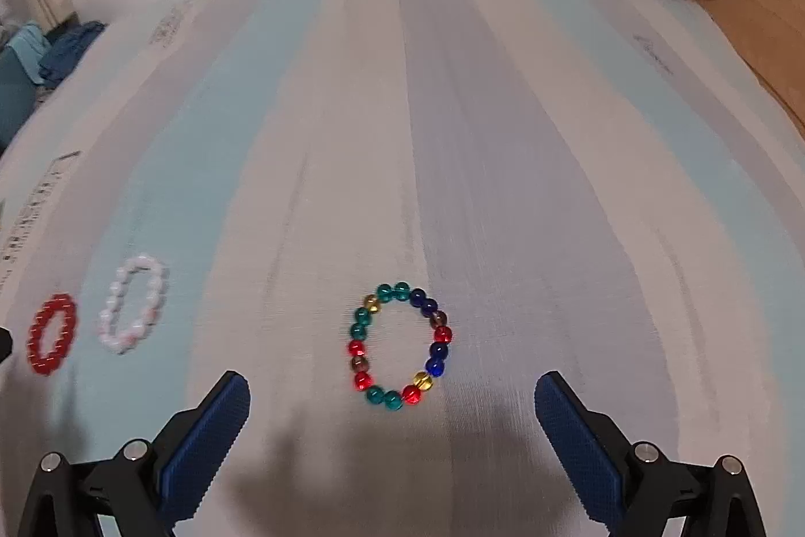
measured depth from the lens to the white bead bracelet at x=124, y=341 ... 18.8cm
